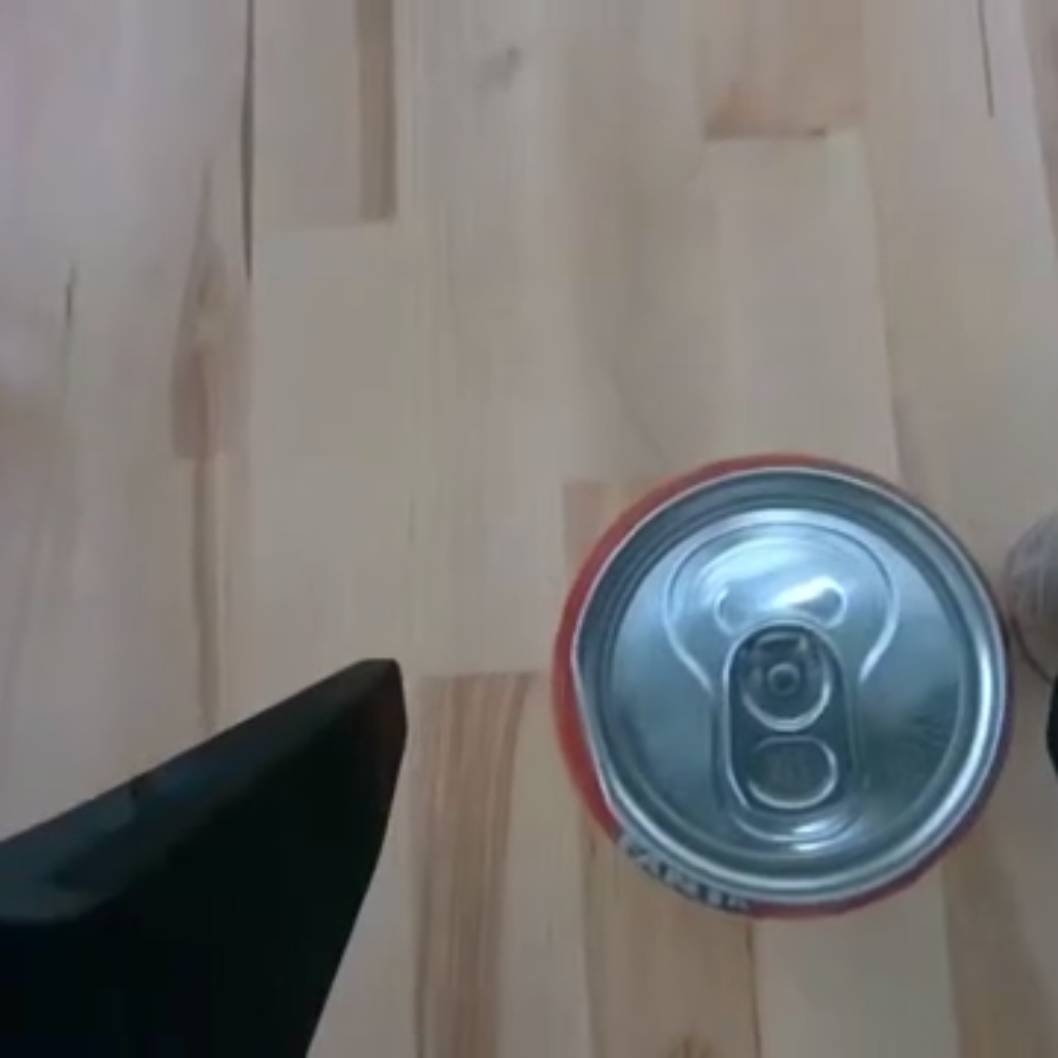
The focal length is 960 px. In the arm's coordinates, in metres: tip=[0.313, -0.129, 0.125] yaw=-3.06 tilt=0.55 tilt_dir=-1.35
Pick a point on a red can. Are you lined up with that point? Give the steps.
Red can: at (783, 683)
Spot straight below the gripper: (731, 705)
Offset right in the picture ≈ 0.006 m
Offset up in the picture ≈ 0.003 m
Picture right, in the arm's axes = (cos(yaw), sin(yaw)) = (cos(-3.06), sin(-3.06)) = (-0.997, -0.082)
Picture up, in the arm's axes = (-sin(yaw), cos(yaw)) = (0.082, -0.997)
Move = offset right × picture right + offset up × picture up = 0.006 × (-0.997, -0.082) + 0.003 × (0.082, -0.997) = (-0.006, -0.003) m
Target = tip + move = (0.313, -0.129) + (-0.006, -0.003) = (0.307, -0.132) m
Length of the move = √((-0.006)² + (-0.003)²) = 0.007 m
Lined up (within 0.02 m)? 0.007 < 0.02, so yes
